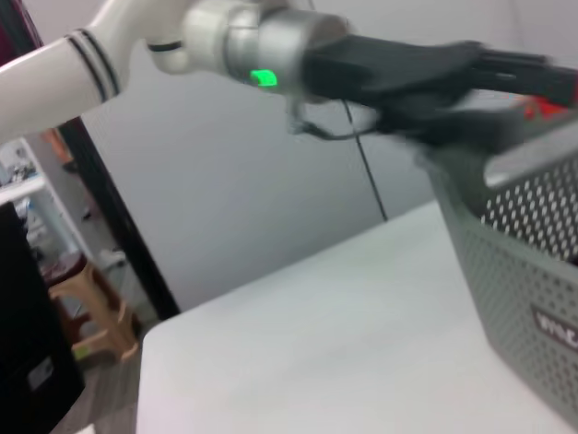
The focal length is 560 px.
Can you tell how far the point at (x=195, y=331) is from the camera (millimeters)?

Its depth is about 756 millimeters.

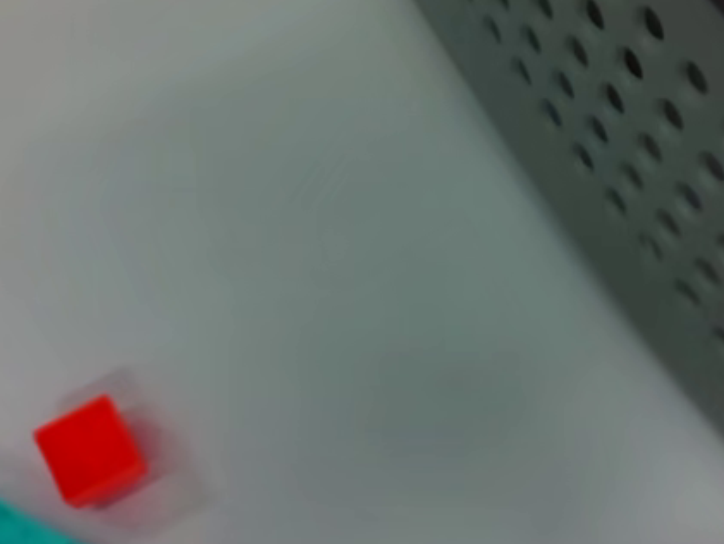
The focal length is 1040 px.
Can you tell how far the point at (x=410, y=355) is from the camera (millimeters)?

Its depth is about 213 millimeters.

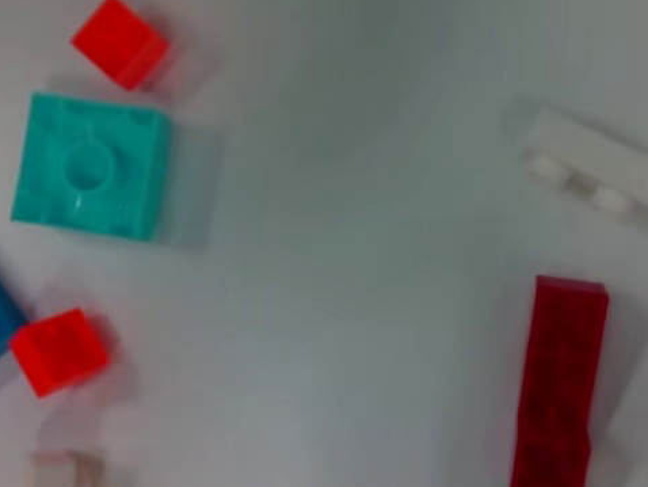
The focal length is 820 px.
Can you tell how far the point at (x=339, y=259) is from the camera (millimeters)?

Its depth is about 197 millimeters.

